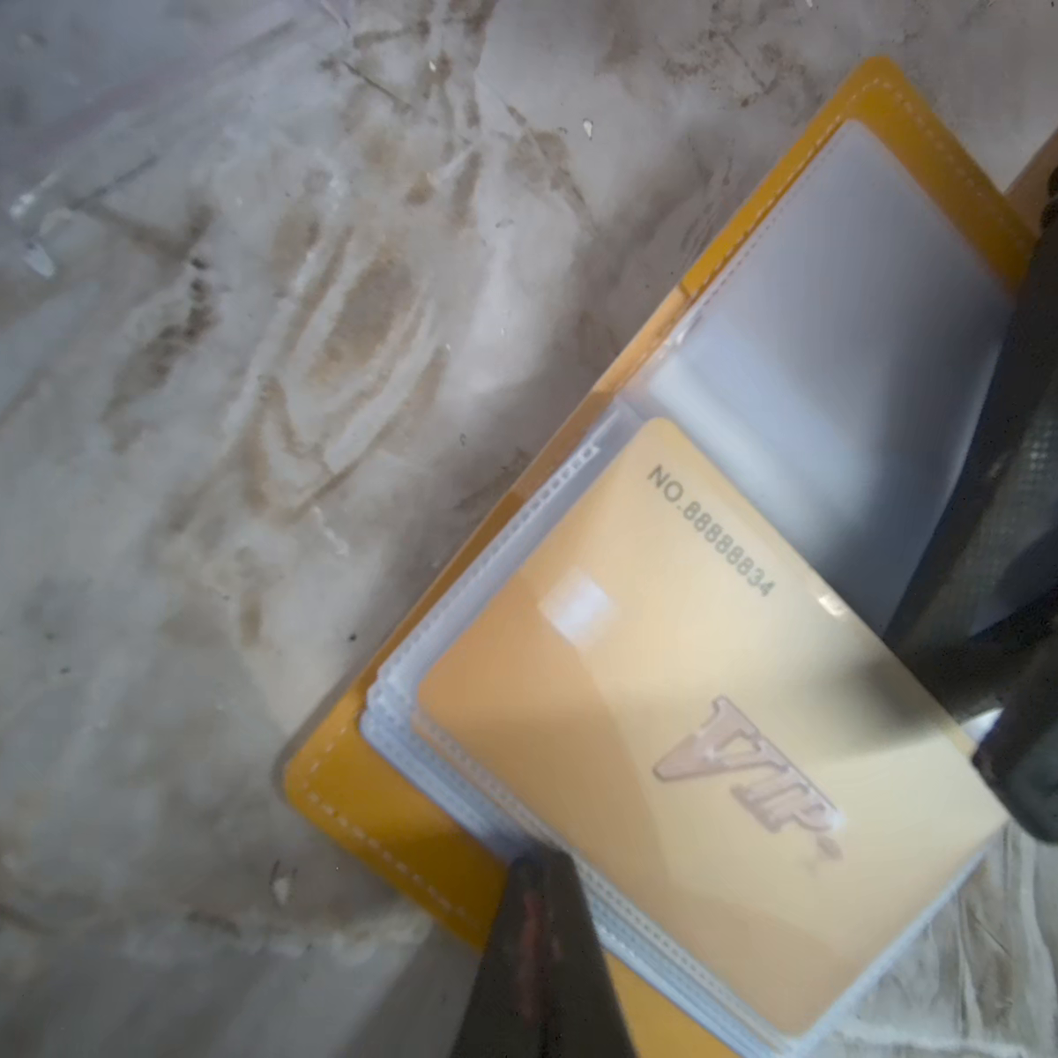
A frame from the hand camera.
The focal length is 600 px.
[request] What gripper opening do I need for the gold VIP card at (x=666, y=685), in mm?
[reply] The gold VIP card at (x=666, y=685): about 53 mm.
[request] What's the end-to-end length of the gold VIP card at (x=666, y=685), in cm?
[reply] Approximately 8.1 cm.
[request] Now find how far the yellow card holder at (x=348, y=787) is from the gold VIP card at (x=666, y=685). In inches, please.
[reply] Somewhere around 2.0 in.
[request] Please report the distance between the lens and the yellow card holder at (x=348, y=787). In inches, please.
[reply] 3.5 in from the camera.
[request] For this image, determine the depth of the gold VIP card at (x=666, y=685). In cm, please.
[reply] Somewhere near 8.9 cm.
